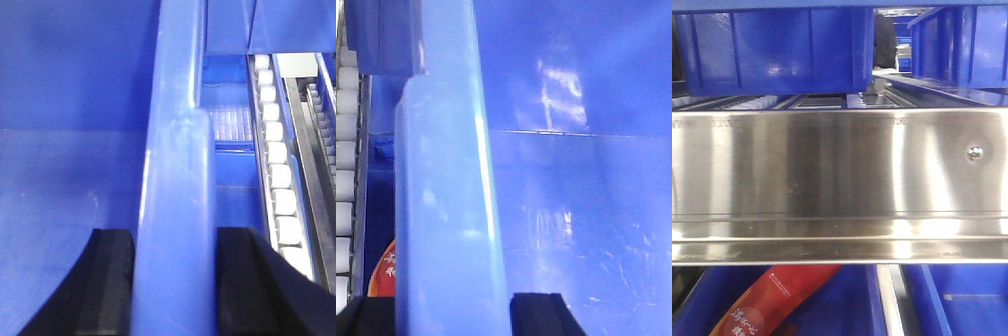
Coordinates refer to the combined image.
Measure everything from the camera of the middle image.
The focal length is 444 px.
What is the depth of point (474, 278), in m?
0.08
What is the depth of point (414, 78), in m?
0.10
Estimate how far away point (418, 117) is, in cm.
9.6
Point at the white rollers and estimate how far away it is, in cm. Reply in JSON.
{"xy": [340, 186], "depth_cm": 40.9}
